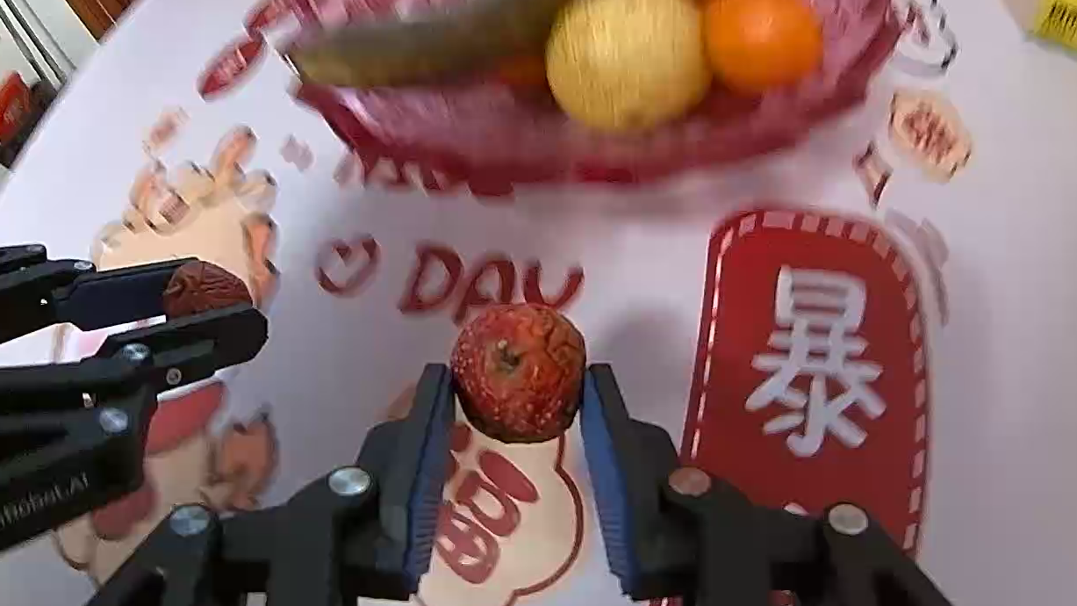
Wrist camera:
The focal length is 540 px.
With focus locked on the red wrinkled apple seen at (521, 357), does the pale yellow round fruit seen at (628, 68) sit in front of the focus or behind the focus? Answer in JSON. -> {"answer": "behind the focus"}
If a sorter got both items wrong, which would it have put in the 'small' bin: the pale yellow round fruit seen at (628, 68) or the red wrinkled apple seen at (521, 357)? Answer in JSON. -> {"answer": "the pale yellow round fruit"}
